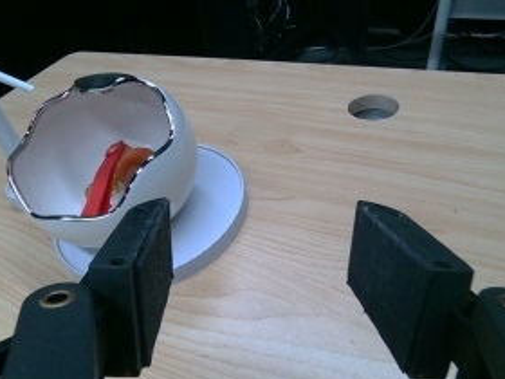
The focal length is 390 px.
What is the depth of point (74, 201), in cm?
33.0
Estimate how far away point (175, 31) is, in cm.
168.0
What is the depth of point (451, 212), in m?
0.288
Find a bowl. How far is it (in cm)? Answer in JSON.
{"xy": [101, 157], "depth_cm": 34.8}
